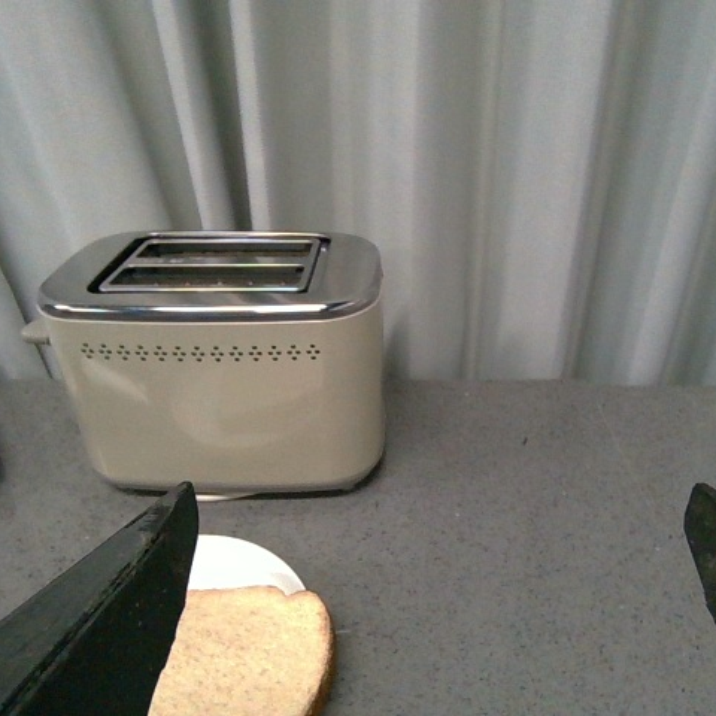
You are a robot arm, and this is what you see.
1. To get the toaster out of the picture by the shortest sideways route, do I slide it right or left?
Left
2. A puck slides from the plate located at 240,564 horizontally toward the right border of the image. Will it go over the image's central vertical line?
Yes
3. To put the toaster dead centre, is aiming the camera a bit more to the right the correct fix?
No
